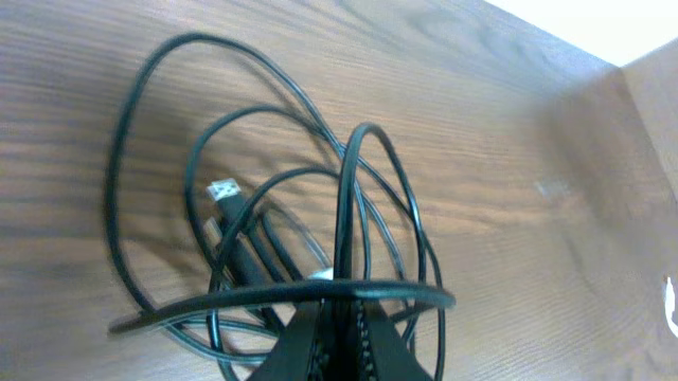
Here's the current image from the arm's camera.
In camera coordinates, the point at column 333, row 323 has a depth of 8.4 centimetres.
From where the picture was taken, the point at column 325, row 312 is about 8.3 centimetres away.
The estimated depth of the point at column 114, row 178 from the camera is 18.9 centimetres.
The estimated depth of the point at column 557, row 149 from the camera is 49.3 centimetres.
